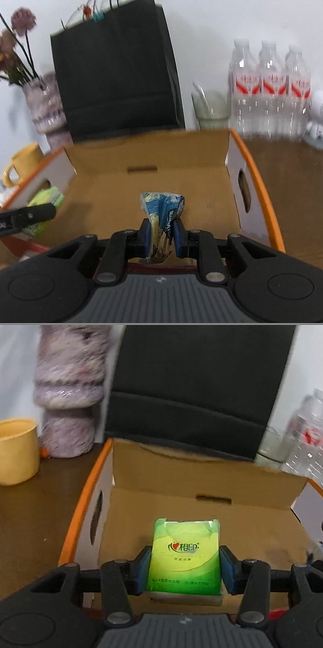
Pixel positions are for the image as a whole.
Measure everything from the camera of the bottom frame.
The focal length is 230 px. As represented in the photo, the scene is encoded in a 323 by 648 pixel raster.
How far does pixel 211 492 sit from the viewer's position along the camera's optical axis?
1.088ft

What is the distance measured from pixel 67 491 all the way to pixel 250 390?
0.31 m

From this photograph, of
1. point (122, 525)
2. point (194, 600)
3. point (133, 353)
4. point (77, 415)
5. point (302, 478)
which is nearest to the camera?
point (194, 600)

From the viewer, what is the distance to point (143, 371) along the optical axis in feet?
0.99

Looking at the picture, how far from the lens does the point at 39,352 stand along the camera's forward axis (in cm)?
28.2

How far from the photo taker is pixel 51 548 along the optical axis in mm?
219

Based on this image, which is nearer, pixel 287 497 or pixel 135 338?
pixel 135 338

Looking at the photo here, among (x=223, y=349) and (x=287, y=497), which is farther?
(x=287, y=497)

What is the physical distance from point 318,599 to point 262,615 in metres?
0.02

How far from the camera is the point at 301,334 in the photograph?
1.066 ft

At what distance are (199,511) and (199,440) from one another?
0.12 meters

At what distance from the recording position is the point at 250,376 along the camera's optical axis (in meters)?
0.29

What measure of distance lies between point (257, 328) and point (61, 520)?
1.241 ft

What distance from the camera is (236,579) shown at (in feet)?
0.34

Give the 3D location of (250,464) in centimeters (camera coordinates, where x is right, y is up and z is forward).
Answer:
(12.7, 3.3, 31.1)

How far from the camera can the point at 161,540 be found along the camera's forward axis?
0.497ft

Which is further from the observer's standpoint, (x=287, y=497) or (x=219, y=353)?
(x=287, y=497)

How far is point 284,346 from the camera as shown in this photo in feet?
0.85

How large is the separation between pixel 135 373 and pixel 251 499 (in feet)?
0.85

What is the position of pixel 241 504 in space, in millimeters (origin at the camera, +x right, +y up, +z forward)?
(127, -28, 344)

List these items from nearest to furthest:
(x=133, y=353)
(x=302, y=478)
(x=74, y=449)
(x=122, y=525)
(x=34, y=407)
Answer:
(x=122, y=525) → (x=133, y=353) → (x=302, y=478) → (x=74, y=449) → (x=34, y=407)

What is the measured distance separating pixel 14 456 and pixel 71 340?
185mm

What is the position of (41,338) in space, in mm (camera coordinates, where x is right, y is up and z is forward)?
(-197, 235, 267)
